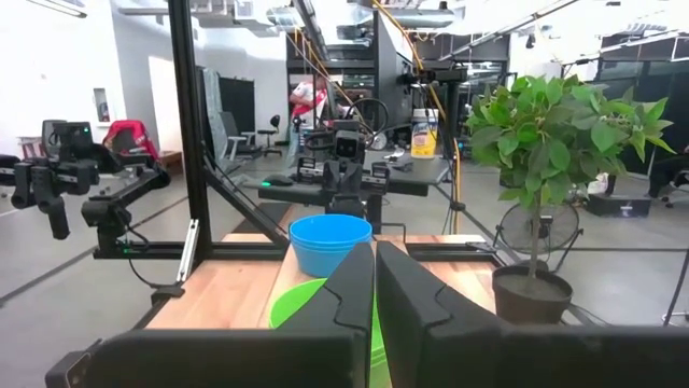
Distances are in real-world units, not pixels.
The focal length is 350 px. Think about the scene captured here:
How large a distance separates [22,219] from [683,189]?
294.50 inches

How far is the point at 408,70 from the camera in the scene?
1.383 metres

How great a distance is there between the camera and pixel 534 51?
16.465ft

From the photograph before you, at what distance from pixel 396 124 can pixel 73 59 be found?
4.981 meters

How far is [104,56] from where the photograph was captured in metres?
4.601

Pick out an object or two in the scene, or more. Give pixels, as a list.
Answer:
- green bowls [296, 307]
- blue bowls [331, 243]

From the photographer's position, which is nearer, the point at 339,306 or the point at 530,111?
the point at 339,306

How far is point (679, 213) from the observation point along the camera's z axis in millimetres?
3916

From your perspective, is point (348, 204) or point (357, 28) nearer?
point (348, 204)

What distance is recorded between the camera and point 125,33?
183.36 inches

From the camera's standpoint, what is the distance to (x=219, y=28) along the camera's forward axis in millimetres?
5254

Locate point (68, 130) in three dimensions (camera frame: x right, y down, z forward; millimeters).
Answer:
(-581, -140, 738)

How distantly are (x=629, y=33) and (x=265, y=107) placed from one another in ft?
16.797

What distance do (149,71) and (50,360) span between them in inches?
175.38

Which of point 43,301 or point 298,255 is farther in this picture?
point 43,301

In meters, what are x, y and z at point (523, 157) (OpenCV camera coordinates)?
(0.237, -0.050, 0.452)

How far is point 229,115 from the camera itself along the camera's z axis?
4.717 meters

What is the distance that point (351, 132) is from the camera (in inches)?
28.03
